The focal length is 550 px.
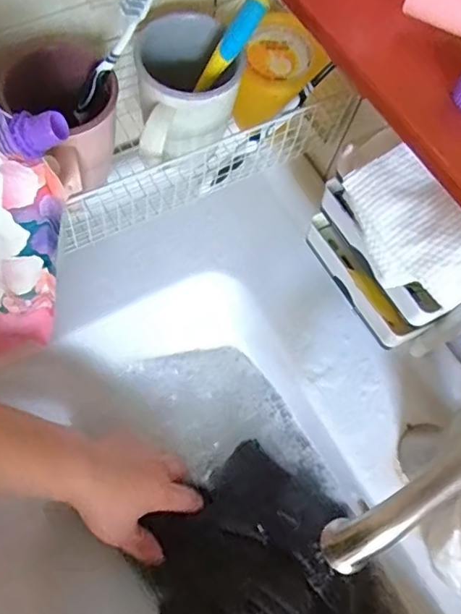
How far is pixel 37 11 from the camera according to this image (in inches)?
14.96

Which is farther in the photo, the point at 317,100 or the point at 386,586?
the point at 386,586

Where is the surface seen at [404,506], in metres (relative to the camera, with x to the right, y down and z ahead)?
(0.104, 0.119, 0.348)

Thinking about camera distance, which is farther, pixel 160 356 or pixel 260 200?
pixel 160 356

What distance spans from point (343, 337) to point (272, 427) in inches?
4.35

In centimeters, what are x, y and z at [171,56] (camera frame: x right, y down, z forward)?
(-4.6, -19.7, 41.9)

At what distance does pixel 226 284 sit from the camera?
549 mm

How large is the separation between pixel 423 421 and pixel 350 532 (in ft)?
0.56

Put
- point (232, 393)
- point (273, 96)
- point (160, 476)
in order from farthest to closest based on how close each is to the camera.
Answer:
point (232, 393)
point (160, 476)
point (273, 96)

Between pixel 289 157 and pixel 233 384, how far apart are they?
22.8 cm

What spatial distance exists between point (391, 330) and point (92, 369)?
0.27 m

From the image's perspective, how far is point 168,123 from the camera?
0.39 metres

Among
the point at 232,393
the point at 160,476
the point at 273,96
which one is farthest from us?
the point at 232,393

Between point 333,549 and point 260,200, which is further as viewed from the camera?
point 260,200

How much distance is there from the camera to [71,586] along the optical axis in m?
0.46

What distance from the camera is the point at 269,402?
551 mm

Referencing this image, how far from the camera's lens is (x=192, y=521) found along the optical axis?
520mm

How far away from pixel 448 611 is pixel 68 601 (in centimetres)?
29.8

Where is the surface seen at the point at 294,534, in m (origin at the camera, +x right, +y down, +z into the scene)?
(0.055, 0.202, 0.510)

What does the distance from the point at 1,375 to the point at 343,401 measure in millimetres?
306

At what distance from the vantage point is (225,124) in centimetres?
43.9

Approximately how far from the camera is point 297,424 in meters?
0.54

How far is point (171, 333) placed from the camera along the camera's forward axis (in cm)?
55.9
